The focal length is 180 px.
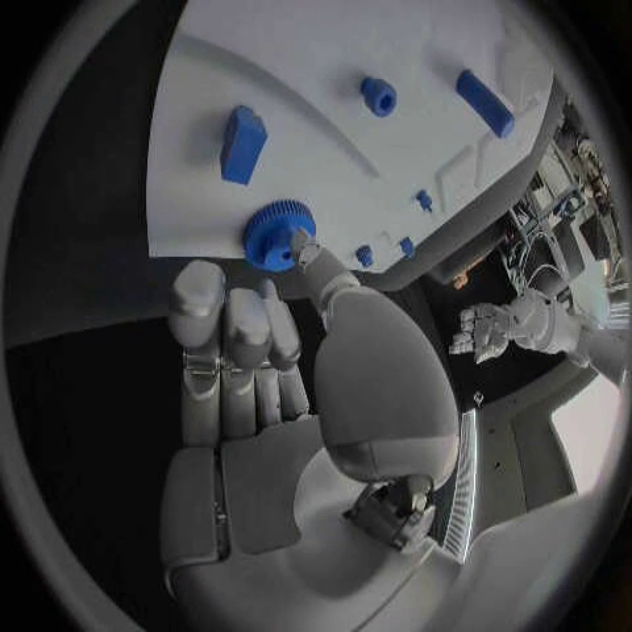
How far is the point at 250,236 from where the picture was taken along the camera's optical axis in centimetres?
11.7

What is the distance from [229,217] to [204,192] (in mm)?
26

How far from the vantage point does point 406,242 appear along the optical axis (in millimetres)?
251

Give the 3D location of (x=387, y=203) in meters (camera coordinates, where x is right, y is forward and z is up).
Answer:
(0.080, 0.161, 0.094)

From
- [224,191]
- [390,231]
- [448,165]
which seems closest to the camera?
[224,191]

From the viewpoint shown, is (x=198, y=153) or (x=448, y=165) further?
(x=448, y=165)

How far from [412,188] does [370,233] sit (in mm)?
67

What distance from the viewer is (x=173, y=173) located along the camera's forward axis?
64 millimetres

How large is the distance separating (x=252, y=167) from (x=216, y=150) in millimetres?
31

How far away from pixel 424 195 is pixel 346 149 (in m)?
0.120

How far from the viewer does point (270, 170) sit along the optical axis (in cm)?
9.3

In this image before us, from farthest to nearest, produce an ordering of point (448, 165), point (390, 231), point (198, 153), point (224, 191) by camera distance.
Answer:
1. point (390, 231)
2. point (448, 165)
3. point (224, 191)
4. point (198, 153)

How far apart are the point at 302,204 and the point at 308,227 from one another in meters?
0.015

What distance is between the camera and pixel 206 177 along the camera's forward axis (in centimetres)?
7.7

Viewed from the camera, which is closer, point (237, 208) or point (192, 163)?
point (192, 163)

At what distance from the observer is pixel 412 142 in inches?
3.82

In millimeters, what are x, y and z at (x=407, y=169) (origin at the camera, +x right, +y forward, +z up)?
(85, 123, 104)

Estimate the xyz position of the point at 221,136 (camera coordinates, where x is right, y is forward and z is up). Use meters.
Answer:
(-0.044, 0.064, 0.070)

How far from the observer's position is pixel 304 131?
7.8cm

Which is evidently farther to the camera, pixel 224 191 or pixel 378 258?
pixel 378 258

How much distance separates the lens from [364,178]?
0.123m

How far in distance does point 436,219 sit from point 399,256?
98 millimetres

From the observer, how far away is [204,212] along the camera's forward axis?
0.096m
